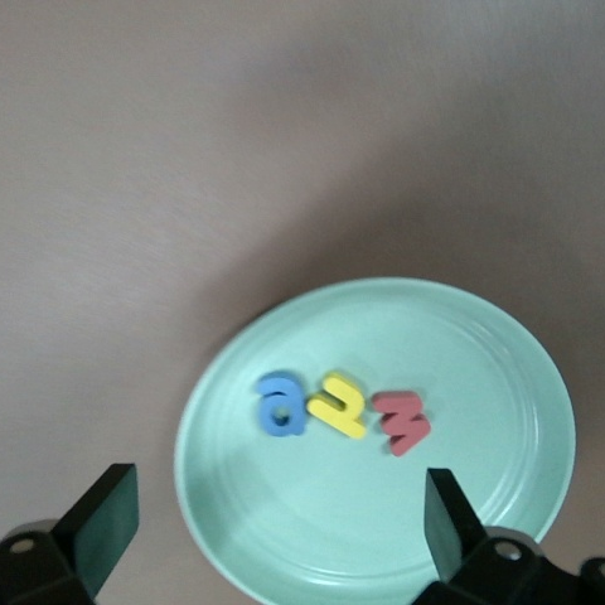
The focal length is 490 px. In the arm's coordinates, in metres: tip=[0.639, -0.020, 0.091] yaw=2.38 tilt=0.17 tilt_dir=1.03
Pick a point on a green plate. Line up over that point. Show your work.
Green plate: at (308, 517)
Where the gripper would land: (287, 391)
Offset right in the picture: about 0.009 m
Offset up in the picture: about -0.082 m
Picture right, in the arm's axes = (cos(yaw), sin(yaw)) = (cos(2.38), sin(2.38)) = (-0.724, 0.690)
Picture up, in the arm's axes = (-sin(yaw), cos(yaw)) = (-0.690, -0.724)
Move = offset right * picture right + offset up * picture up = 0.009 * (-0.724, 0.690) + (-0.082) * (-0.690, -0.724) = (0.050, 0.066) m
Target = tip + move = (0.639, -0.020) + (0.050, 0.066) = (0.689, 0.046) m
Distance to move = sqrt(0.050^2 + 0.066^2) = 0.083 m
Already lined up (within 0.02 m)? 0.083 >= 0.02, so no
